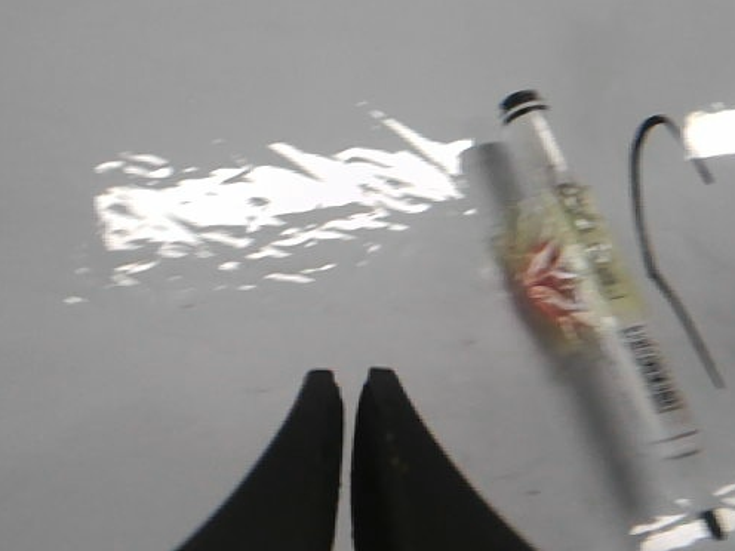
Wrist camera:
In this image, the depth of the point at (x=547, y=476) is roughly twenty-one centimetres.
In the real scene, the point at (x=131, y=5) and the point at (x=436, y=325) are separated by fourteen centimetres, point to point.
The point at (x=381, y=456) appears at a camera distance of nine centimetres.
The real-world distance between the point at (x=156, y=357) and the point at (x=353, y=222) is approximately seven centimetres.
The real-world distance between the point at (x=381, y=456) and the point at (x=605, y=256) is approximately fourteen centimetres.
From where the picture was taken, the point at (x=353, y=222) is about twenty-three centimetres away.
